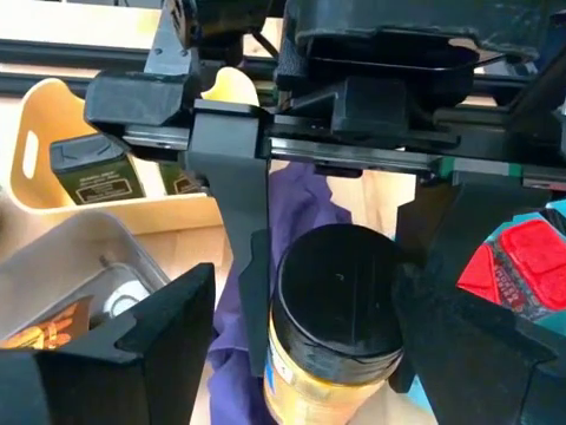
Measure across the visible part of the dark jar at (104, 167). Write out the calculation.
True size: about 5.8 cm
Opposite edges: (55, 173), (132, 164)
Size in the image = sqrt((132 - 55)^2 + (173 - 164)^2) = 78 px
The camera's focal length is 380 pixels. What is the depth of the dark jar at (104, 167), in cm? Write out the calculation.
Depth = focal length * true size / size in the image = 380 * 5.8 / 78 = 28.3 cm
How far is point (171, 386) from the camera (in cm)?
7.2
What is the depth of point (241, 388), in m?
0.228
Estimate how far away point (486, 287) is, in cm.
26.9
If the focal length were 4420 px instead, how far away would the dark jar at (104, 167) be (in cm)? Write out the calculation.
Depth = focal length * true size / size in the image = 4420 * 5.8 / 78 = 328.7 cm
